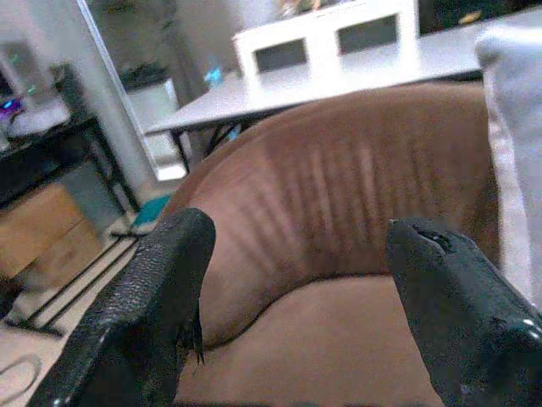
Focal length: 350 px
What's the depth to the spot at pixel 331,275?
about 787 millimetres

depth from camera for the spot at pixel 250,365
about 626 millimetres

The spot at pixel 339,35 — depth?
about 1341 millimetres

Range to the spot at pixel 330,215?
about 732 millimetres

